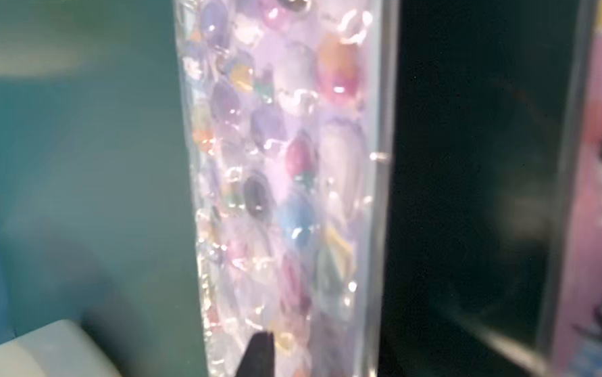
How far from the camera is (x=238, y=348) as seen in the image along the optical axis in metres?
0.131

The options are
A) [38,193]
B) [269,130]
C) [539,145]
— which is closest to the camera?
[539,145]

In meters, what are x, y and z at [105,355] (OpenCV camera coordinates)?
(-0.124, 0.095, 0.307)

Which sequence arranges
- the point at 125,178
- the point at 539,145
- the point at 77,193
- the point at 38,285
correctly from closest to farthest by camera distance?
the point at 539,145 < the point at 125,178 < the point at 77,193 < the point at 38,285

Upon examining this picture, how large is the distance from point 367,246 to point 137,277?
17.5 cm

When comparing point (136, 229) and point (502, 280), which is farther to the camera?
point (136, 229)

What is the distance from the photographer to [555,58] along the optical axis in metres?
0.063

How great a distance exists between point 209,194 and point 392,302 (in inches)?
2.17

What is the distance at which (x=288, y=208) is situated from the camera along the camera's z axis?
3.67 inches

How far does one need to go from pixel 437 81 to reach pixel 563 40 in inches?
0.81

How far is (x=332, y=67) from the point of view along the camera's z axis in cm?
7.3

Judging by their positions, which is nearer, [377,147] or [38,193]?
[377,147]

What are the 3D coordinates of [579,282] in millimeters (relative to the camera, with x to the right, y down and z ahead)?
(40, 12, 69)

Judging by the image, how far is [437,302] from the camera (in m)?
0.092

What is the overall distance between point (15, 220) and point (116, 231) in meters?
0.309

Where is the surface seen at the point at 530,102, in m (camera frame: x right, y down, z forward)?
(0.034, -0.012, 0.067)

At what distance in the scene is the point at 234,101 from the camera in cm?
10.3

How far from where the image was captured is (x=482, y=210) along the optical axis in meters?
0.079

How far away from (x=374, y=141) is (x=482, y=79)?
0.020 m

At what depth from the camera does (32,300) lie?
1.649 feet

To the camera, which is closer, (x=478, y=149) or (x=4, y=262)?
(x=478, y=149)

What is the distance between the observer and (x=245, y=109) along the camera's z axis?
0.099m

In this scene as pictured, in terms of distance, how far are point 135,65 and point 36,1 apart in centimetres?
11.9
